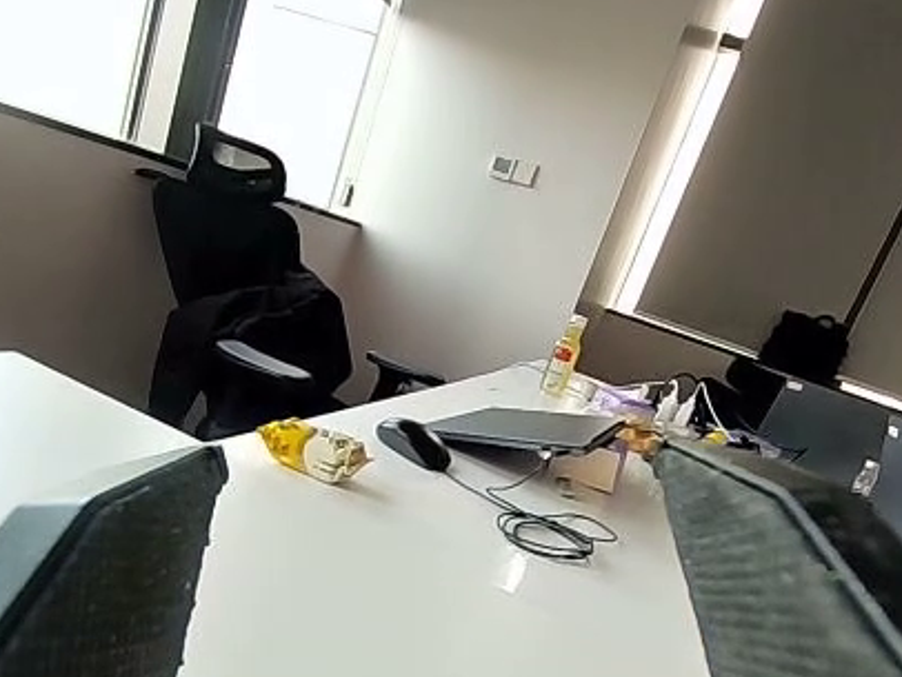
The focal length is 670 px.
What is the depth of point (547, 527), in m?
0.715
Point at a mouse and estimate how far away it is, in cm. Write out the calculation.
Position in the image: (414, 440)
Edge pixels: (384, 422), (449, 465)
Span in pixels = sqrt((449 - 384)^2 + (465 - 422)^2) = 78 px
Real span: about 9.1 cm
Depth = focal length * real span / span in pixels = 670 * 9.1 / 78 = 78.2 cm
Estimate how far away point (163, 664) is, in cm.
8.1
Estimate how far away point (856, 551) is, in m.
0.062
